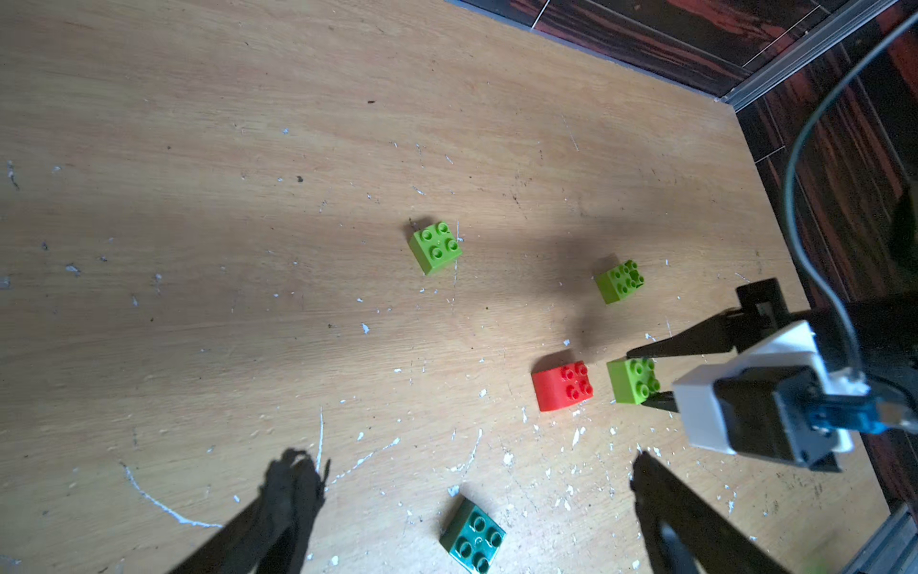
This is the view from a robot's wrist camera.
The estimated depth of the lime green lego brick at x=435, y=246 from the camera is 27 cm.
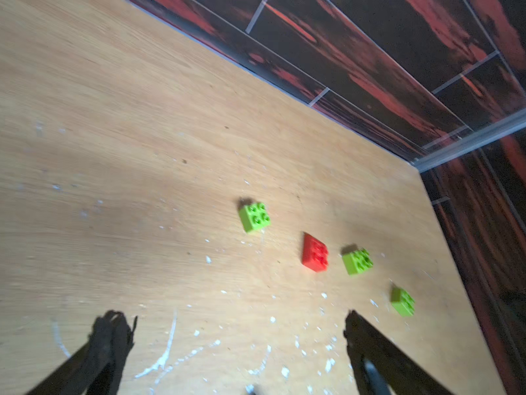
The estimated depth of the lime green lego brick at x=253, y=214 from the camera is 30 cm.
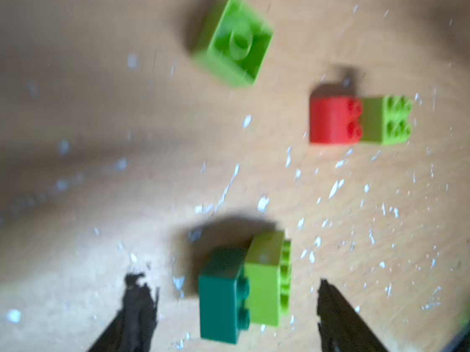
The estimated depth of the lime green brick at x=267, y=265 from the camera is 15 cm.
